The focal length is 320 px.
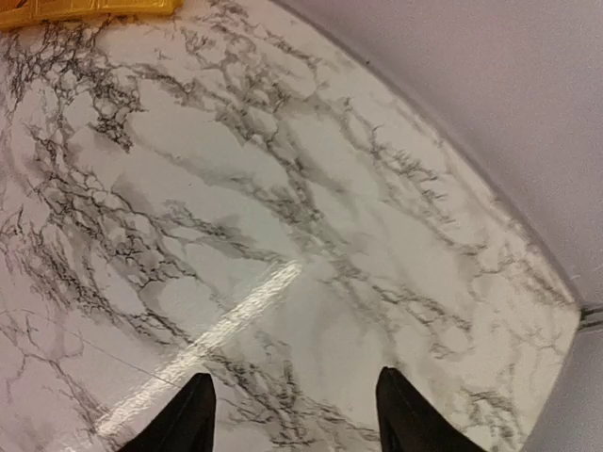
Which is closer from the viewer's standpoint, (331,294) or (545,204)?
(331,294)

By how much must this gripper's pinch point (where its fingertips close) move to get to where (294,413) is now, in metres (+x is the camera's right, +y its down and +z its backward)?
(0.000, 0.109, -0.150)

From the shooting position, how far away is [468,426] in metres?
0.263

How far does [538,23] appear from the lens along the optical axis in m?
0.226

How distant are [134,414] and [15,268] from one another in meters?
0.179

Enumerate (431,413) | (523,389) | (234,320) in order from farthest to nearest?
(523,389) > (234,320) > (431,413)

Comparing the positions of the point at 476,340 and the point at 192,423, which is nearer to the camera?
the point at 192,423

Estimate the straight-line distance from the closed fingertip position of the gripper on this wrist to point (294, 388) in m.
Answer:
0.181

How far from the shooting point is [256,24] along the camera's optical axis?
0.410 meters

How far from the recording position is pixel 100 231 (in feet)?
0.872

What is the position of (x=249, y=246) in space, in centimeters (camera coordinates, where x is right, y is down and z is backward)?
(-4.0, 2.0, -29.0)

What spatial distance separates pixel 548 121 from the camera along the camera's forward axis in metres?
0.286

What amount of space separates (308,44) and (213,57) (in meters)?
0.137

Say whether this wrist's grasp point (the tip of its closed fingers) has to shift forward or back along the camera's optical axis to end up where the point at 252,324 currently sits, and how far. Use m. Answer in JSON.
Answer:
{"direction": "forward", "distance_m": 0.172}

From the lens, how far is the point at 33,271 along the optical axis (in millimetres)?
237

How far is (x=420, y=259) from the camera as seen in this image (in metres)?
0.321

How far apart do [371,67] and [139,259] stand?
0.388m

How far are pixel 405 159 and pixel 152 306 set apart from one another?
313 mm

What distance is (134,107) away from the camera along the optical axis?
32.0cm

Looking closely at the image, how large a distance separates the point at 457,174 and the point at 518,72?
0.153 metres

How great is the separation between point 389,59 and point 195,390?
461mm

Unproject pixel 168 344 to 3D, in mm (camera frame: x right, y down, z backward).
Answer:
(-105, 100, -245)

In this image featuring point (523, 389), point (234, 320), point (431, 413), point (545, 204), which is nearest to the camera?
point (431, 413)

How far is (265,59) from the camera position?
38.3cm

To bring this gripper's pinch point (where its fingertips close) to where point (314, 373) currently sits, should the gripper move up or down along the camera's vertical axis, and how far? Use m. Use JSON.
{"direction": "down", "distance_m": 0.077}

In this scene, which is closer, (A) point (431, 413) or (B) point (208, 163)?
(A) point (431, 413)

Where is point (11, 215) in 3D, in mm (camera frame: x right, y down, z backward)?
(-292, -9, -248)
